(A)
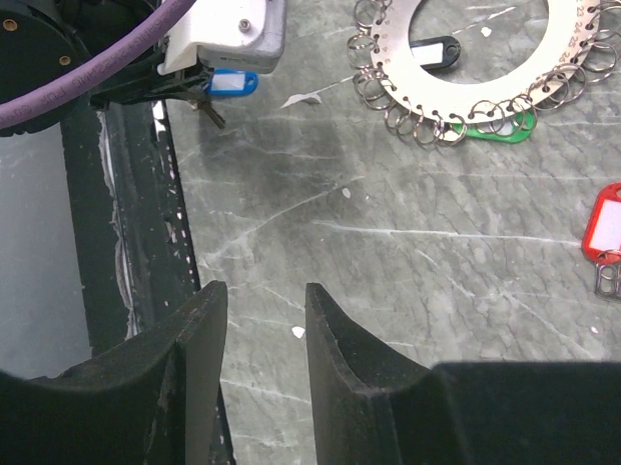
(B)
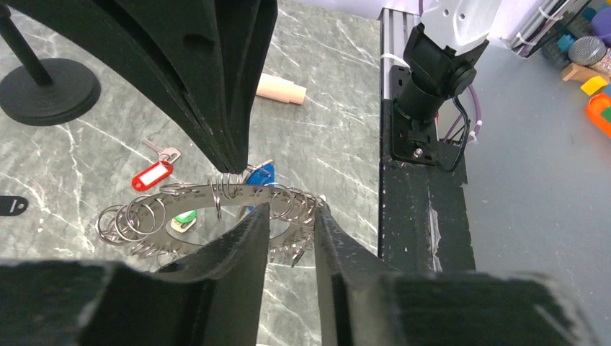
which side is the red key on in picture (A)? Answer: right
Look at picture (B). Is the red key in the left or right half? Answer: left
